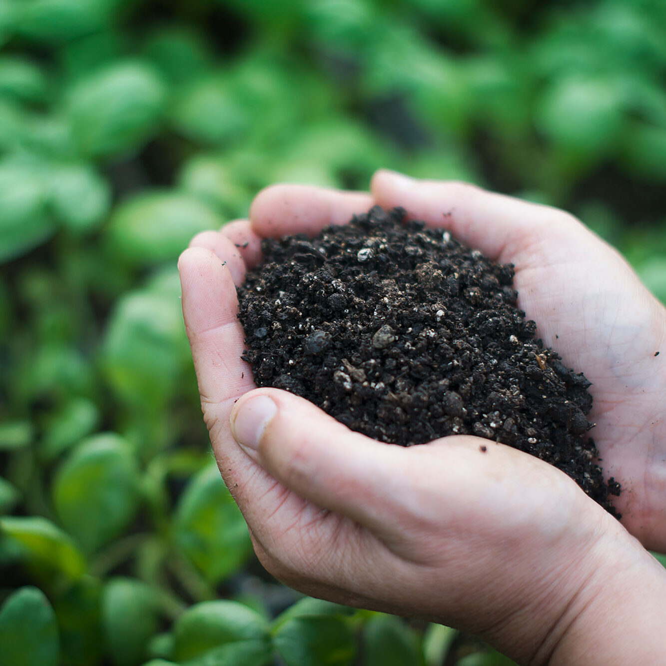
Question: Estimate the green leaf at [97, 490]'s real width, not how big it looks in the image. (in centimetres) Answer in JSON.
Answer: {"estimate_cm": 3.2}

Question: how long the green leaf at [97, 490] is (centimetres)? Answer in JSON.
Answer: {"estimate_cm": 4.5}

